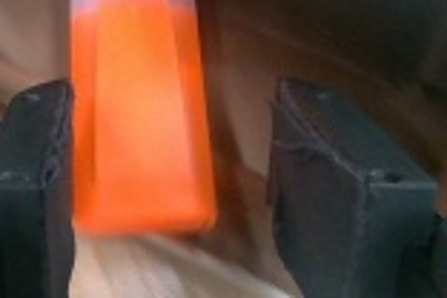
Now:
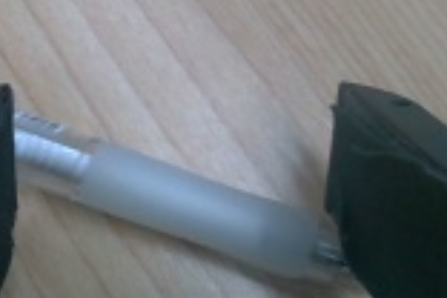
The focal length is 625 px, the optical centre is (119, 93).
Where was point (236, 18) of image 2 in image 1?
out of view
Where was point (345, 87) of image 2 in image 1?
on the gripper
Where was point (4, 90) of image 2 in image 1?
on the gripper
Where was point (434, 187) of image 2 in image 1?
on the gripper
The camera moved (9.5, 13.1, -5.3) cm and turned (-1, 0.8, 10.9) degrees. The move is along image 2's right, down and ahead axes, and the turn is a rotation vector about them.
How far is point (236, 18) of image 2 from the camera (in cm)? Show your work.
Match in image 1: out of view, so can't triangulate
Depth by eye ≈ 12.7 cm
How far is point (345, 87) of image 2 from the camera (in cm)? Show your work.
Match in image 1: it moves with the camera, so can't triangulate
Depth by eye ≈ 9.1 cm
